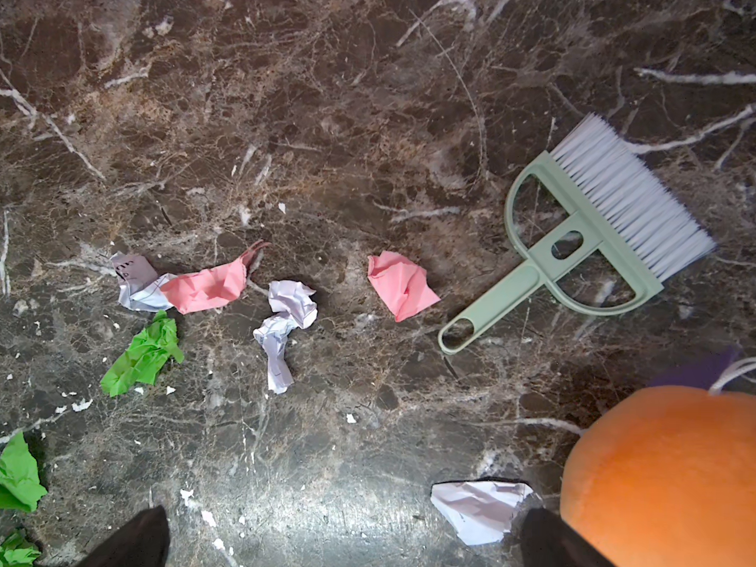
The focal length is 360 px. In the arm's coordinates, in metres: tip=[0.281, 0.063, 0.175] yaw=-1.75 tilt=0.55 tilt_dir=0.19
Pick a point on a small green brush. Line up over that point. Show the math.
Small green brush: pixel (607, 217)
Where the gripper would land: (387, 411)
Offset right in the image ≈ 0.141 m
Offset up in the image ≈ 0.120 m
Image right, in the arm's axes = (cos(yaw), sin(yaw)) = (cos(-1.75), sin(-1.75)) = (-0.178, -0.984)
Image up, in the arm's axes = (-sin(yaw), cos(yaw)) = (0.984, -0.178)
Move = offset right · image right + offset up · image up = 0.141 · (-0.178, -0.984) + 0.120 · (0.984, -0.178) = (0.093, -0.160) m
Target = tip + move = (0.281, 0.063) + (0.093, -0.160) = (0.374, -0.097) m
Distance to move = √(0.093² + (-0.160)²) = 0.185 m
Lined up before moving (within 0.02 m)? 0.185 ≥ 0.02, so no
